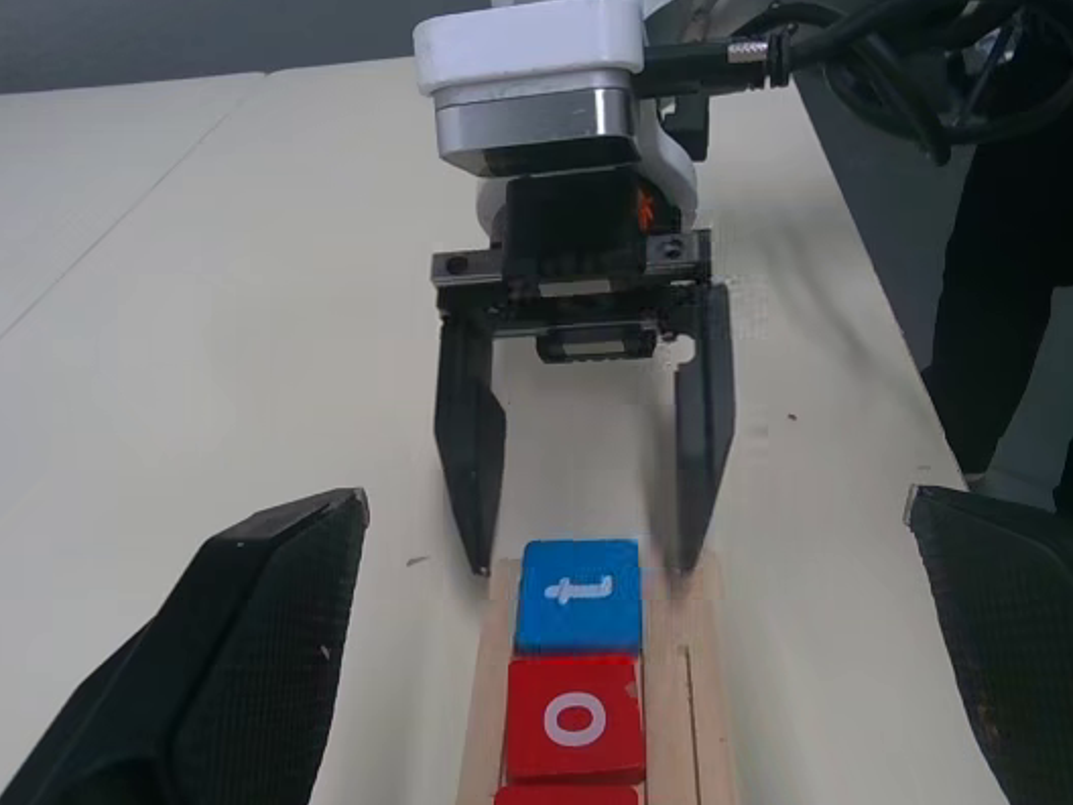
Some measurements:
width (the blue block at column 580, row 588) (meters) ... 0.030
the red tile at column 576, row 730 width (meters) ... 0.030
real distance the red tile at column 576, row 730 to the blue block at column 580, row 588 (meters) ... 0.036
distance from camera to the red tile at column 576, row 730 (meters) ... 0.177
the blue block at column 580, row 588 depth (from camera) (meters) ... 0.201
